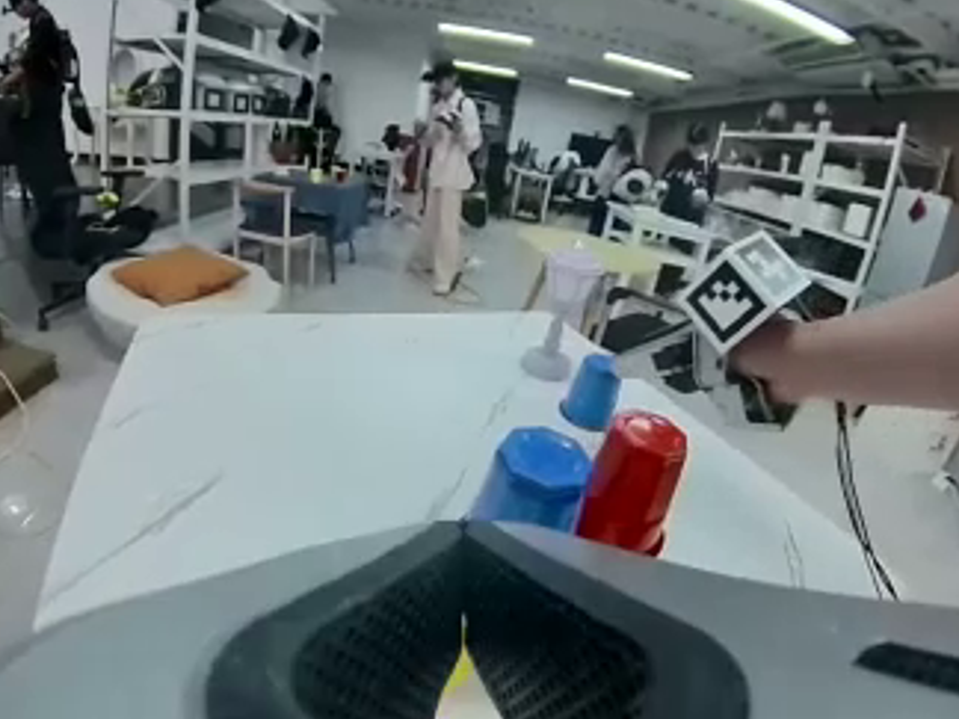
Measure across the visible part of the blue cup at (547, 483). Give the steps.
Actual size ~ 4.4 cm
Endpoints: (491, 469), (583, 492)
Size in the image = sqrt((583 - 491)**2 + (492 - 469)**2) = 95 px
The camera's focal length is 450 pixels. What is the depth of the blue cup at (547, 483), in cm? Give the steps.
Distance = focal length * actual size / size in the image = 450 * 4.4 / 95 = 20.8 cm
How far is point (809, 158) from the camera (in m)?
3.604
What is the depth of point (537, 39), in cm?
525.0
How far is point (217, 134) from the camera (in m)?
6.442
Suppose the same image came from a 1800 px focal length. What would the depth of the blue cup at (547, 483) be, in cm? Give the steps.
Distance = focal length * actual size / size in the image = 1800 * 4.4 / 95 = 83.4 cm
